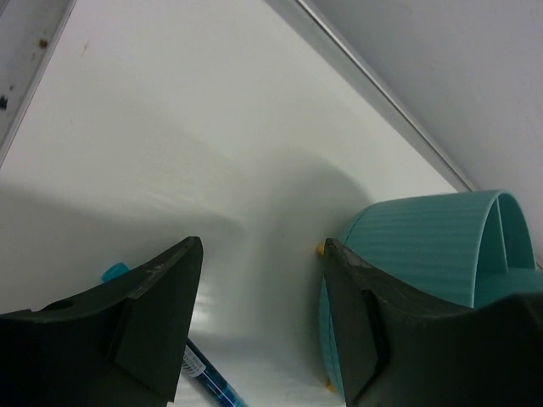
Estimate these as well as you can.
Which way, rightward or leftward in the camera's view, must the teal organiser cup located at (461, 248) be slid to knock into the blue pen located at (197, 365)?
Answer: Leftward
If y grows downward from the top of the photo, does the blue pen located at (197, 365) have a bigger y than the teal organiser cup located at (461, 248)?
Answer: Yes
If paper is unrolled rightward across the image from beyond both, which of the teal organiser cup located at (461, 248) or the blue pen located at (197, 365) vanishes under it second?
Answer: The teal organiser cup
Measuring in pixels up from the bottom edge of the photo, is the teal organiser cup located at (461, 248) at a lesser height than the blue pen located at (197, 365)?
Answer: No
